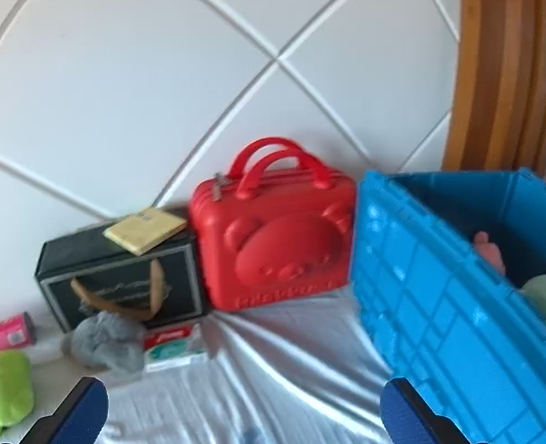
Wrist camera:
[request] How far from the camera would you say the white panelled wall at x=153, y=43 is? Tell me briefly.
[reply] About 19.1 inches from the camera.
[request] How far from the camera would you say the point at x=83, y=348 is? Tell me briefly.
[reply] About 18.8 inches from the camera.
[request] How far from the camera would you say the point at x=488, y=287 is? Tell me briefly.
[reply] About 10.4 inches from the camera.
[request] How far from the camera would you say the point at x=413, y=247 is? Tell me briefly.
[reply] About 14.1 inches from the camera.
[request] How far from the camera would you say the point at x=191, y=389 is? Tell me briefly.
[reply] About 19.0 inches from the camera.
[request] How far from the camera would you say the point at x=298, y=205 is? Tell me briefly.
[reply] About 21.6 inches from the camera.
